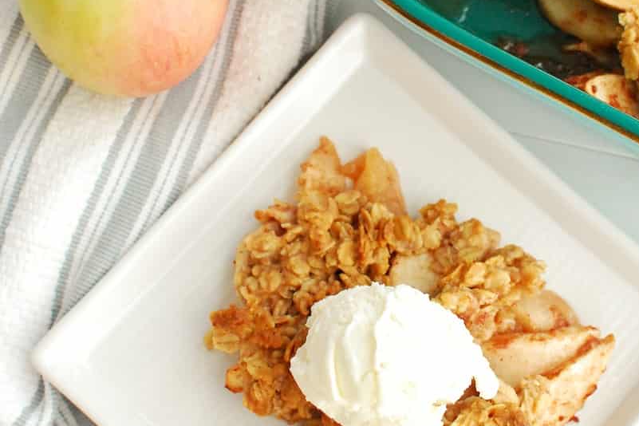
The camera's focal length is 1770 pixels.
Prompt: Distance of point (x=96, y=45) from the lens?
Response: 57.0 centimetres

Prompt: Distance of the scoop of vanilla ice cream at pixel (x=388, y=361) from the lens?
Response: 55.3 centimetres

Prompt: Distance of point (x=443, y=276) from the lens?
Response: 58.8 centimetres

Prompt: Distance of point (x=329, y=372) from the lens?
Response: 55.7 centimetres

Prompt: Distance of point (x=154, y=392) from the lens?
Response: 59.7 centimetres

